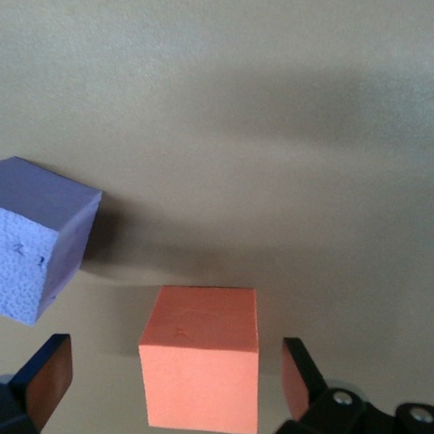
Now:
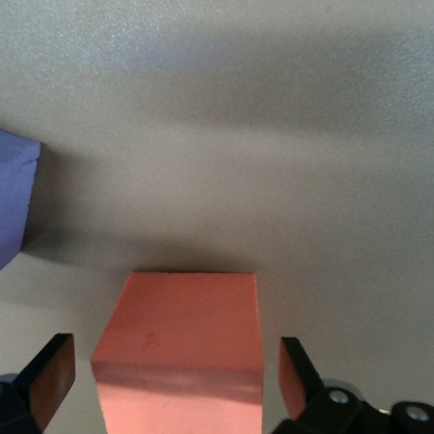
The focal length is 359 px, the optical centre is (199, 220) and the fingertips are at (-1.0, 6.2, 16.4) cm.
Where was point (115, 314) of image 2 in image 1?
[154, 315]
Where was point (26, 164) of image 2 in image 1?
[93, 207]
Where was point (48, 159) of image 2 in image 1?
[106, 202]
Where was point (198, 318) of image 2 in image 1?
[213, 319]
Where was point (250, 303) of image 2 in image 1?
[251, 309]
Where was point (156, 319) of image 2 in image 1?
[183, 319]
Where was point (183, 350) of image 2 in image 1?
[202, 340]
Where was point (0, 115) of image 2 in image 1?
[75, 171]
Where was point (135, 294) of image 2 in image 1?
[166, 301]
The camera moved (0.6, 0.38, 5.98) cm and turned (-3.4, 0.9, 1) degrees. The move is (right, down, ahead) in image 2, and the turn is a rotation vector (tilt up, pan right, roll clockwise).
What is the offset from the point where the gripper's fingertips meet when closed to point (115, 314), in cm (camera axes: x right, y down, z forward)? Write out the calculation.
Match in image 1: (154, 315)
Lens distortion: small
Without the rotation = (154, 315) rotated by (3.4, -0.9, -1) degrees = (150, 294)
Parallax in x = 150 - 115 = 35 px
Pixels from centre = 150 - 199 = -49 px
Depth = (focal length * move right - pixels from centre * move ahead) / parallax = (359 * 0.6 - (-49) * 5.98) / 35 = (215.4 - (-293.02)) / 35 = 508.42 / 35 = 14.5 cm
Right of the camera = (x - centre x) * depth / focal length = (115 - 199) * 14.5 / 359 = -3.4 cm
Down from the camera = (y - centre y) * depth / focal length = (314 - 220) * 14.5 / 359 = 3.8 cm
From the fingertips = (right, down, depth) - fingertips = (-3.4, 3.8, 14.5) - (-1.0, 6.2, 16.4) = (-2.4, -2.4, -1.9) cm
Would the fingertips close on that exact spot? no
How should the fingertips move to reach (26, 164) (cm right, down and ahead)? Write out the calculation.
Match in image 1: (93, 207)
Lens distortion: small
Without the rotation = (93, 207) rotated by (3.4, -0.9, -1) degrees = (86, 187)
Parallax in x = 86 - 26 = 60 px
Pixels from centre = 86 - 199 = -113 px
Depth = (focal length * move right - pixels from centre * move ahead) / parallax = (359 * 0.6 - (-113) * 5.98) / 60 = (215.4 - (-675.74)) / 60 = 891.14 / 60 = 14.9 cm
Right of the camera = (x - centre x) * depth / focal length = (26 - 199) * 14.9 / 359 = -7.2 cm
Down from the camera = (y - centre y) * depth / focal length = (164 - 220) * 14.9 / 359 = -2.3 cm
From the fingertips = (right, down, depth) - fingertips = (-7.2, -2.3, 14.9) - (-1.0, 6.2, 16.4) = (-6.2, -8.5, -1.5) cm
Would the fingertips close on that exact spot? no
